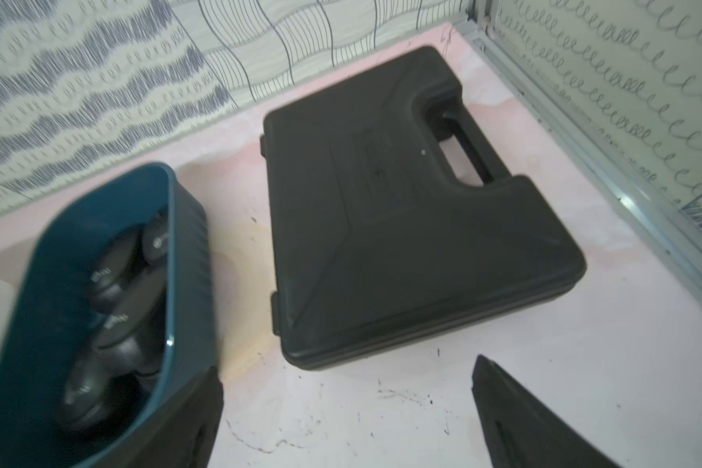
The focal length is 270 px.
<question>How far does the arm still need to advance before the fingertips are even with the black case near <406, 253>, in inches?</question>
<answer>Roughly 3.2 in ahead of the tips.</answer>
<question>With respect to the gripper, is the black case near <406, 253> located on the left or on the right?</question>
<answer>Right, as far as I can tell.</answer>
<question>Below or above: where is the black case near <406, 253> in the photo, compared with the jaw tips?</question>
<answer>In the photo, the black case near <406, 253> is above the jaw tips.</answer>
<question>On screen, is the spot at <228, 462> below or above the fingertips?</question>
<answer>The spot at <228, 462> appears below the fingertips in the frame.</answer>
